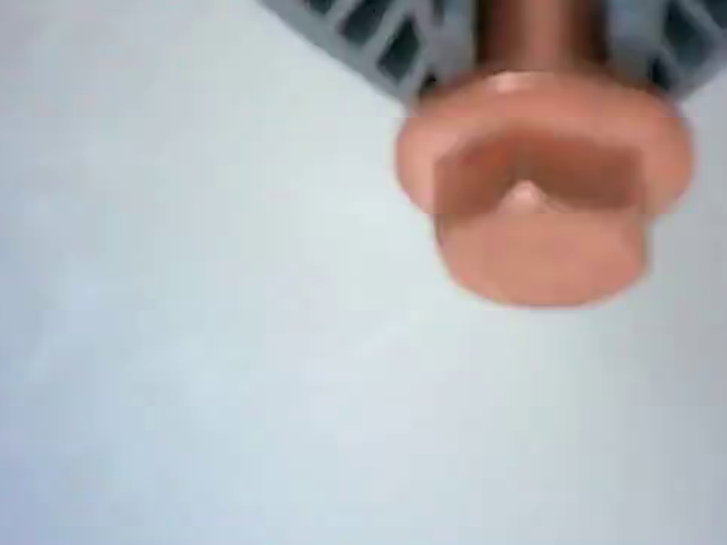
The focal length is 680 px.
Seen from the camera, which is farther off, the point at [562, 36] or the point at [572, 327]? The point at [572, 327]
